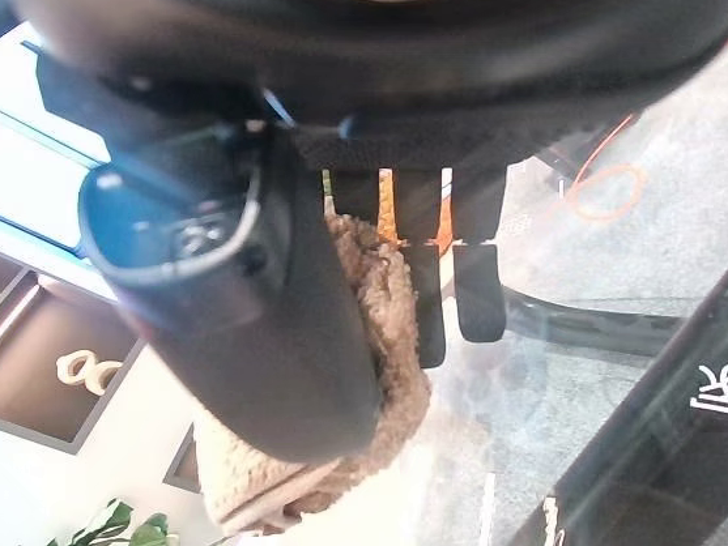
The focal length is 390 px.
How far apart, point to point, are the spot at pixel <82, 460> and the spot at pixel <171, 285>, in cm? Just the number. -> 156
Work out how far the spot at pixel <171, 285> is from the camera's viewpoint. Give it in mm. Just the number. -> 54
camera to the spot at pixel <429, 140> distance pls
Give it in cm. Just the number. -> 6
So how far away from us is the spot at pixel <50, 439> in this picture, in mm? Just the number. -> 1229
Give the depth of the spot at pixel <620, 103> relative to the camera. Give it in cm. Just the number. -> 5
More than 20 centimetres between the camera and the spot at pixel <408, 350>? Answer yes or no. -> no
